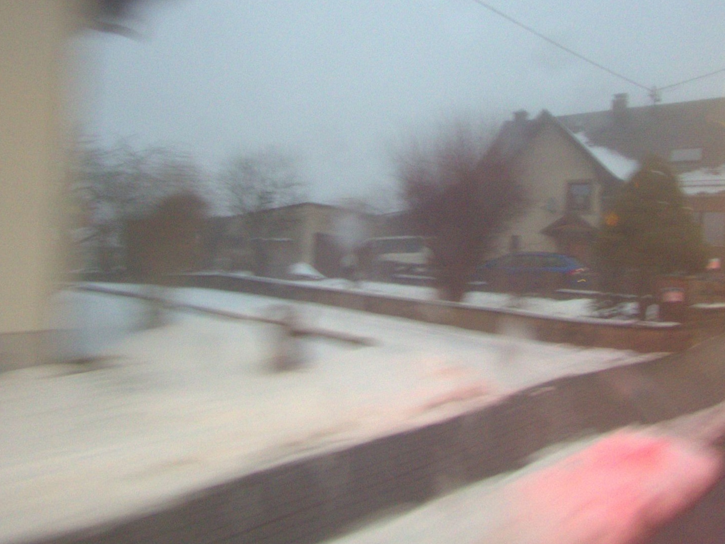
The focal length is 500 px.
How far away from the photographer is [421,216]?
9.87 m

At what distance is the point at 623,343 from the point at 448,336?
2578 mm

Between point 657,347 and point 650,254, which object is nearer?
point 657,347

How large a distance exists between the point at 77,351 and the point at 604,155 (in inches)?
893

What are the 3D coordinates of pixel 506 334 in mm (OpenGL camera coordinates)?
(2368, -984, -8202)

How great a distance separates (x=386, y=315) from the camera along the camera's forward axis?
970 centimetres

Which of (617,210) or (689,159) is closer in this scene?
(617,210)

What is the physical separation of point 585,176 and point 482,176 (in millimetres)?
15327

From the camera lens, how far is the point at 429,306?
9.21 m

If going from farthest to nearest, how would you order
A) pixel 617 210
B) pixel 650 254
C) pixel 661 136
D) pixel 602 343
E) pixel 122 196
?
pixel 661 136, pixel 617 210, pixel 650 254, pixel 602 343, pixel 122 196

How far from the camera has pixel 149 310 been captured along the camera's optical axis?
22.4 ft

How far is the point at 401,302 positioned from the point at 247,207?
5585mm

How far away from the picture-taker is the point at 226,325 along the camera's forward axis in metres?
6.90

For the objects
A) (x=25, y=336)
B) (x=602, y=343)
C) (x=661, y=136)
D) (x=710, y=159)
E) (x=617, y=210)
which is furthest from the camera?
(x=661, y=136)

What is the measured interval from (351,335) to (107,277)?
335 cm

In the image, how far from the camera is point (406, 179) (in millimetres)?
9923

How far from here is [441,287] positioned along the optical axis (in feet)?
32.0

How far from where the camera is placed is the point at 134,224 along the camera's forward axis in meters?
6.53

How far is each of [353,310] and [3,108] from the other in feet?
21.4

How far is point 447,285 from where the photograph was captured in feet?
31.6

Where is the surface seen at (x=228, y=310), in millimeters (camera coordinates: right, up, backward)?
(-2472, -680, -9287)

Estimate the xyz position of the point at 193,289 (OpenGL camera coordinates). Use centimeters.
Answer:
(-440, -44, -1311)
